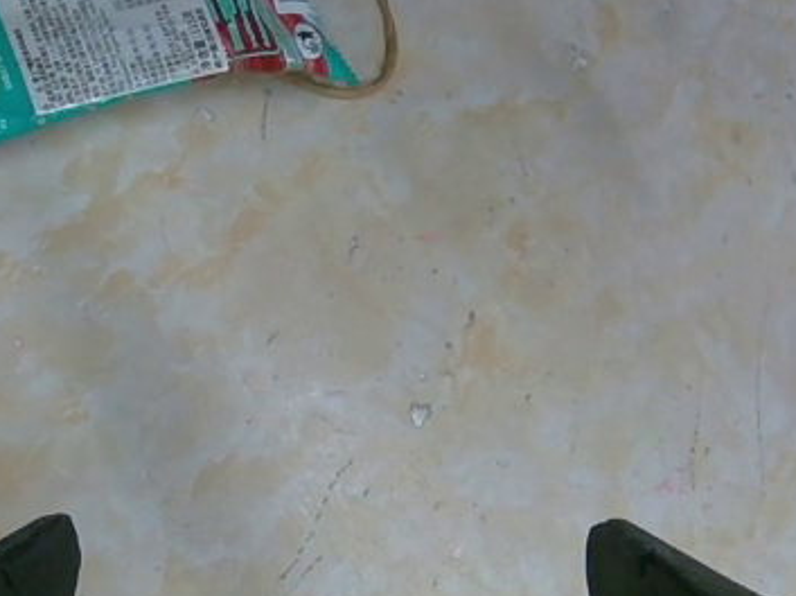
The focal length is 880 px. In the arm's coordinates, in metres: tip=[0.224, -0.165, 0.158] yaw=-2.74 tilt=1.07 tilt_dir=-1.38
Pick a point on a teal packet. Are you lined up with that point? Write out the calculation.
Teal packet: pixel (46, 12)
Spot straight below the gripper: (180, 558)
Offset right in the image ≈ -0.051 m
Offset up in the image ≈ 0.157 m
Image right, in the arm's axes = (cos(yaw), sin(yaw)) = (cos(-2.74), sin(-2.74)) = (-0.920, -0.391)
Image up, in the arm's axes = (-sin(yaw), cos(yaw)) = (0.391, -0.920)
Move = offset right × image right + offset up × image up = -0.051 × (-0.920, -0.391) + 0.157 × (0.391, -0.920) = (0.108, -0.124) m
Target = tip + move = (0.224, -0.165) + (0.108, -0.124) = (0.332, -0.289) m
Distance to move = √(0.108² + (-0.124)²) = 0.164 m
Lined up (within 0.02 m)? 0.164 ≥ 0.02, so no
